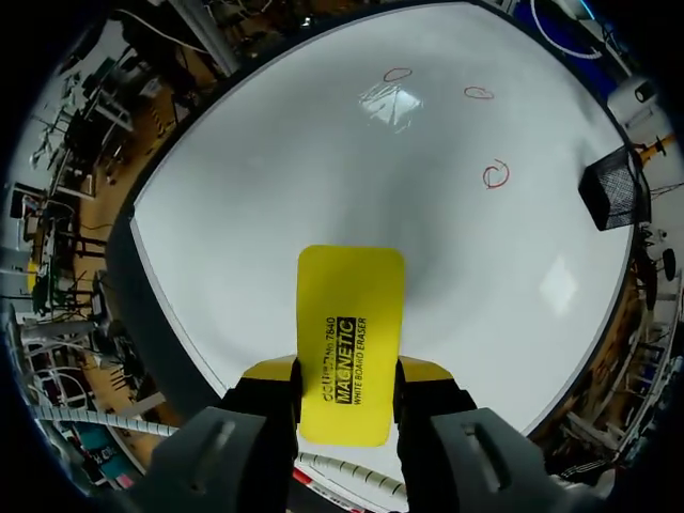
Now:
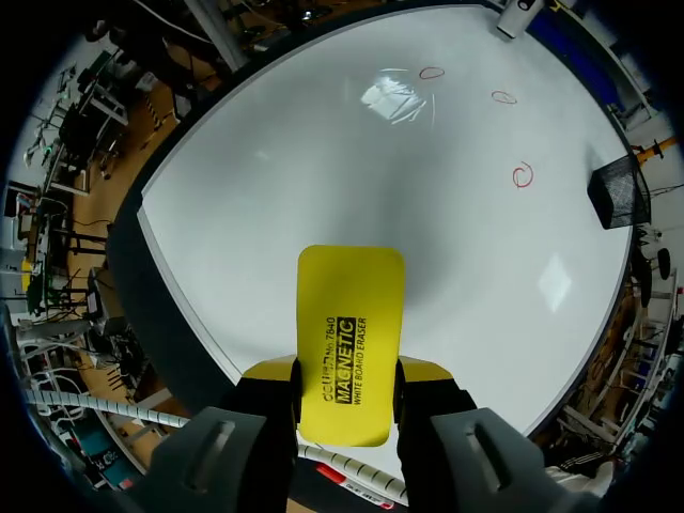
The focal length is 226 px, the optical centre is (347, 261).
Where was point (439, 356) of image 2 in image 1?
hidden
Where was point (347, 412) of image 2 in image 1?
moved
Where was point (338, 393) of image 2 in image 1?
moved
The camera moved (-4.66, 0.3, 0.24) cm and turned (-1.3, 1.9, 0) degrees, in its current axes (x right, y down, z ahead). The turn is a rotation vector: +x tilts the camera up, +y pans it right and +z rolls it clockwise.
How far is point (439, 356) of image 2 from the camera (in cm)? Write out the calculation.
In image 1: hidden, so can't triangulate
Depth ≈ 17.1 cm
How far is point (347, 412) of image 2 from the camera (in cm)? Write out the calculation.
In image 1: it moved, so can't triangulate
Depth ≈ 8.7 cm
